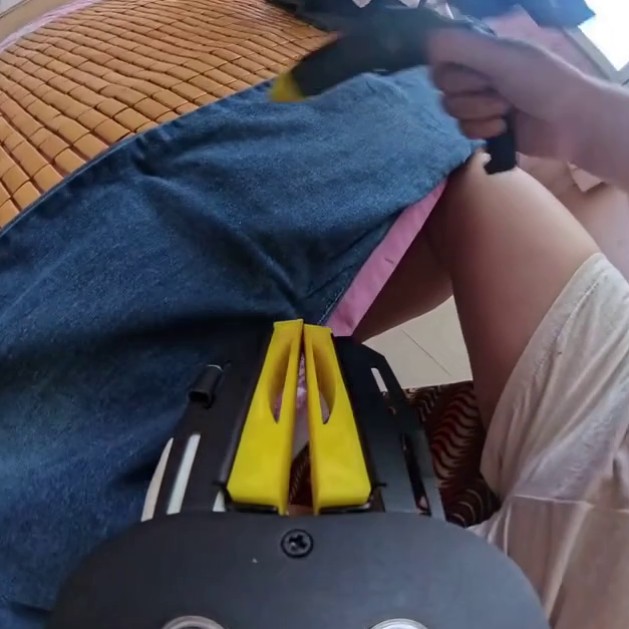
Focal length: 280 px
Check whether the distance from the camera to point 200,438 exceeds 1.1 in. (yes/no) yes
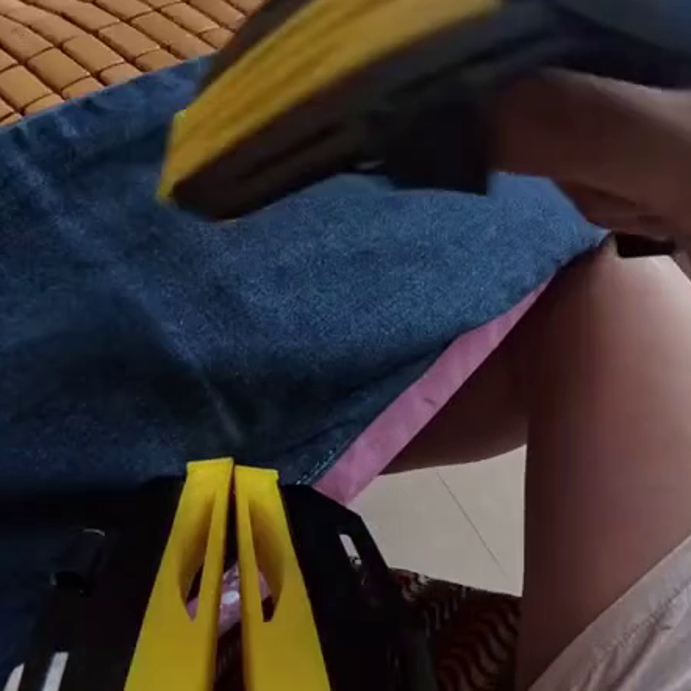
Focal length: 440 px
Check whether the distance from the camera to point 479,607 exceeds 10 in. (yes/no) yes
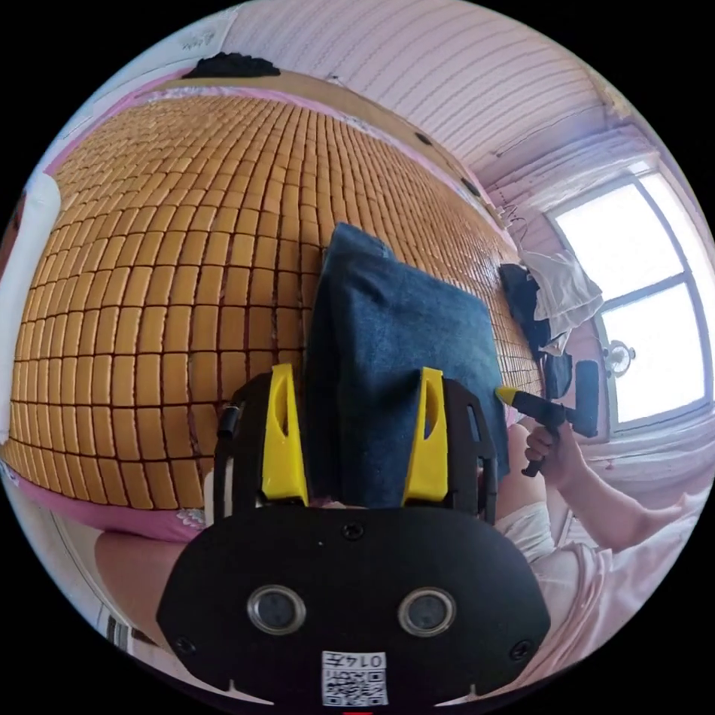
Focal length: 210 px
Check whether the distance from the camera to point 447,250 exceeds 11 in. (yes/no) yes
